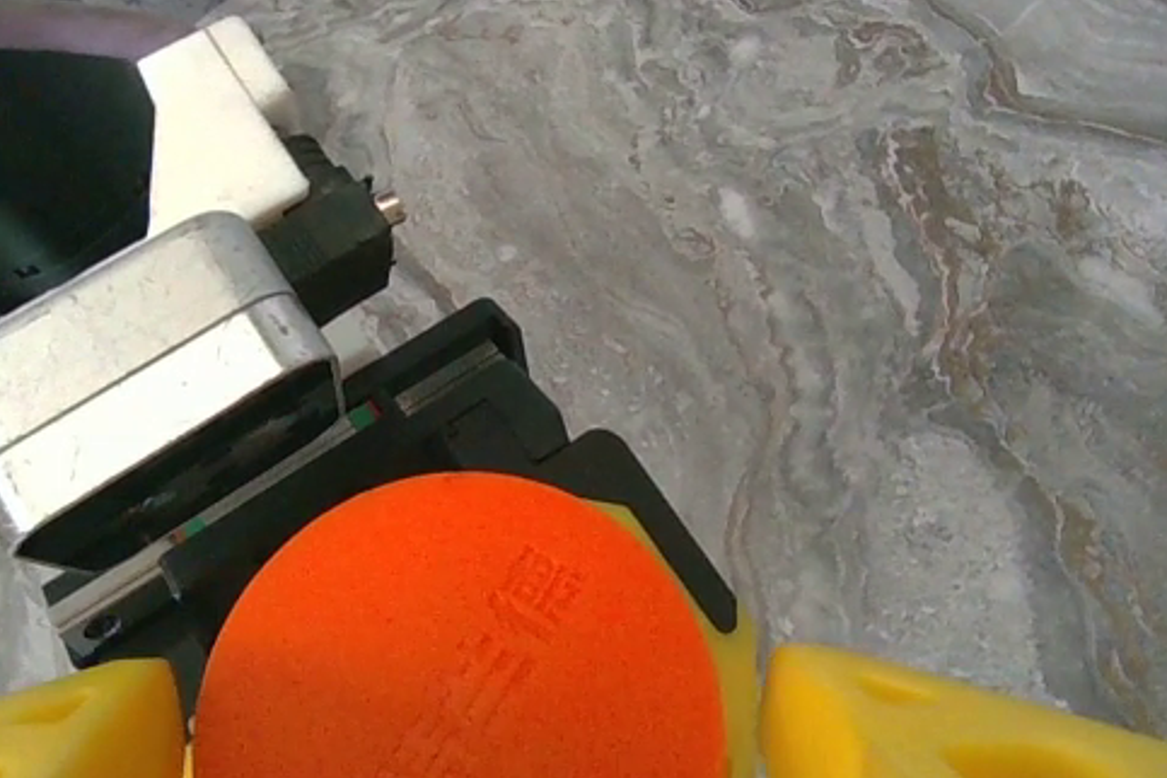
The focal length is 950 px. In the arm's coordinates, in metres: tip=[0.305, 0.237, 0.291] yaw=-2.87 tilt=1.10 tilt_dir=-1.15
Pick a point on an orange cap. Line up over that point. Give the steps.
Orange cap: pixel (460, 718)
Going straight down, the gripper lands at: (470, 696)
Error right in the image ~ 0.001 m
Error up in the image ~ -0.003 m
Image right, in the arm's axes = (cos(yaw), sin(yaw)) = (cos(-2.87), sin(-2.87)) = (-0.963, -0.268)
Image up, in the arm's axes = (-sin(yaw), cos(yaw)) = (0.268, -0.963)
Move = error right * image right + error up * image up = 0.001 * (-0.963, -0.268) + (-0.003) * (0.268, -0.963) = (-0.002, 0.003) m
New position = tip + move = (0.305, 0.237) + (-0.002, 0.003) = (0.303, 0.240) m
Length of the move = sqrt((-0.002)**2 + 0.003**2) = 0.004 m
Lined up before moving (within 0.02 m)? 0.004 < 0.02, so yes
